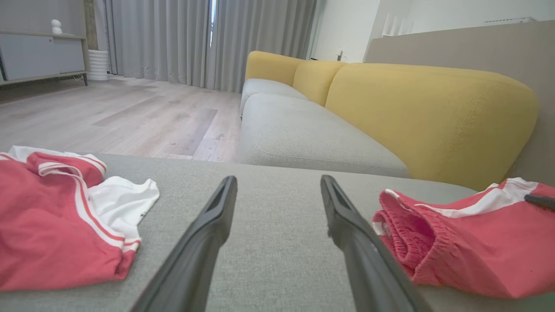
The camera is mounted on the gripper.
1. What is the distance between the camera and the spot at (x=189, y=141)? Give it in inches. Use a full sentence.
The distance between the lens and the spot at (x=189, y=141) is 55.5 inches.
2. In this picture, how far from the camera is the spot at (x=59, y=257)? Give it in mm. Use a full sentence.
Along the camera's viewing axis, the spot at (x=59, y=257) is 165 millimeters out.
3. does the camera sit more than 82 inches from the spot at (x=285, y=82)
yes
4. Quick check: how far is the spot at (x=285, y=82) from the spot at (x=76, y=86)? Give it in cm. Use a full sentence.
The distance separating the spot at (x=285, y=82) and the spot at (x=76, y=86) is roughly 230.5 centimeters.
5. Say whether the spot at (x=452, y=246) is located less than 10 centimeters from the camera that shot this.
no
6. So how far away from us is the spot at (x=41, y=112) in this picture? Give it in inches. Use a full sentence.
Looking through the camera, the spot at (x=41, y=112) is about 55.2 inches away.
